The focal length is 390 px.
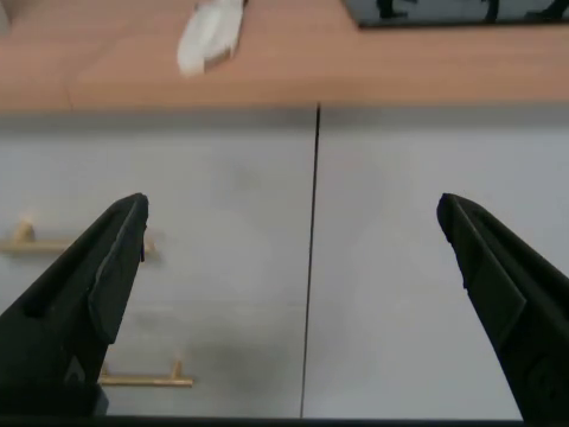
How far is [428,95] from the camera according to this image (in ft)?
0.785

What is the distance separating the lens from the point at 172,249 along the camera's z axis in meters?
0.341

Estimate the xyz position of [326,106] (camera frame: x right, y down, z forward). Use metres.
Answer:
(0.027, -0.069, 0.249)

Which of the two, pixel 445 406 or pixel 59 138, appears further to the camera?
pixel 445 406

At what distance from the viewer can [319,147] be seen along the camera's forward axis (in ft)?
0.893

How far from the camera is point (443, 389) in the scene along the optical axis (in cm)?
56.1

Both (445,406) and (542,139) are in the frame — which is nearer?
(542,139)

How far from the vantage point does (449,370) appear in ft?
1.698

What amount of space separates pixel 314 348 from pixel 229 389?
6.59 inches

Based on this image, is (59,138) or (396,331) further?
(396,331)

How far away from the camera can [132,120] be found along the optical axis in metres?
0.253

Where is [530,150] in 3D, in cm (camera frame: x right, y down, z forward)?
(17.2, -4.4, 27.7)

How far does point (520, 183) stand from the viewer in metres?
0.299

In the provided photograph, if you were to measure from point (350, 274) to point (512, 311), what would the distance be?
0.285 metres

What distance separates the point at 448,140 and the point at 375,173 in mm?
54

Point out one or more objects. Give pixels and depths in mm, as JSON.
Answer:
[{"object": "counter", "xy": [65, 77], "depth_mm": 223}, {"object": "cabinet fronts", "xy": [422, 262], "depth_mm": 361}]

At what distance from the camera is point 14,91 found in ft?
0.733
